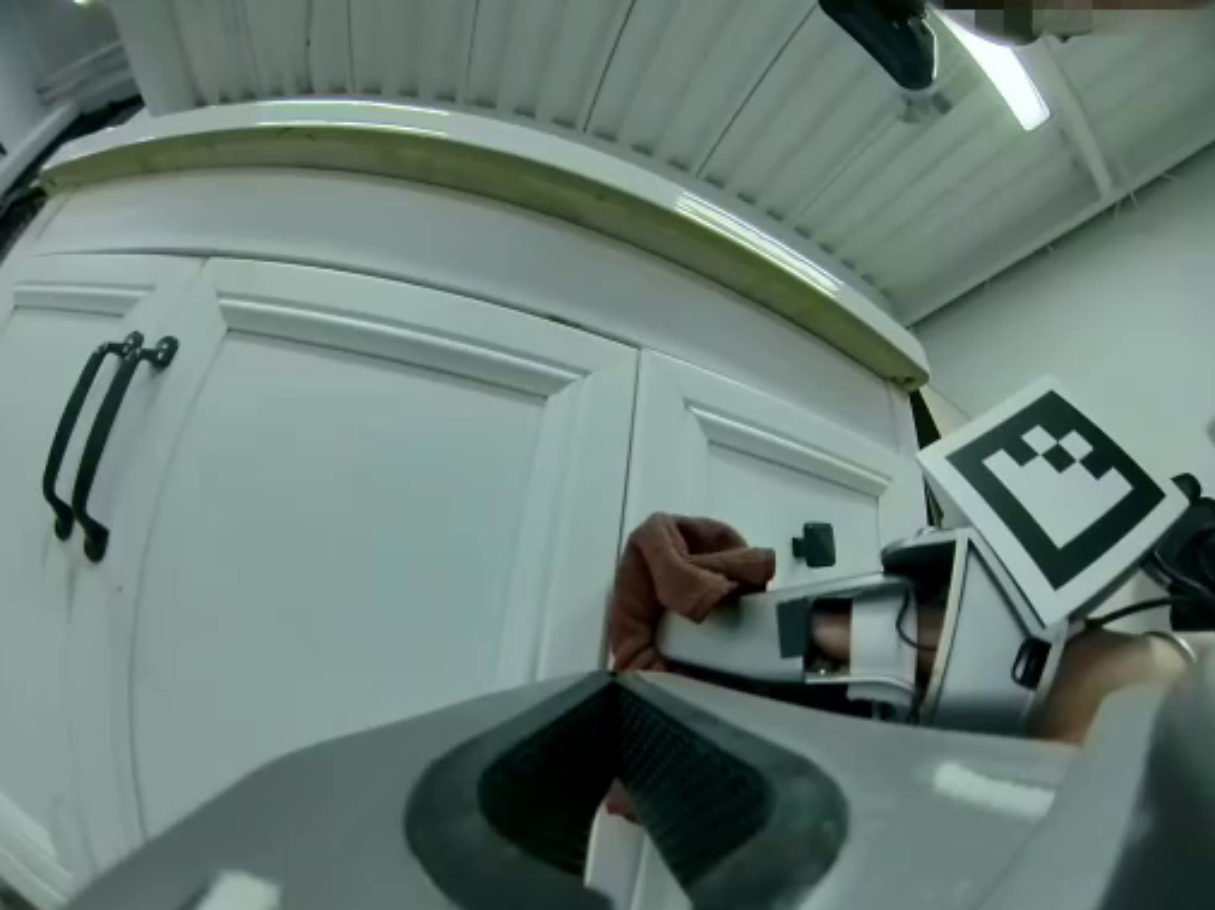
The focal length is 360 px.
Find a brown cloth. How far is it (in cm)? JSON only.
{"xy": [680, 565], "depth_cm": 13.9}
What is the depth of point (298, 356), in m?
0.153
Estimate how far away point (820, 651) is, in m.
0.111
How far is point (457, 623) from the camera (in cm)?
15.6
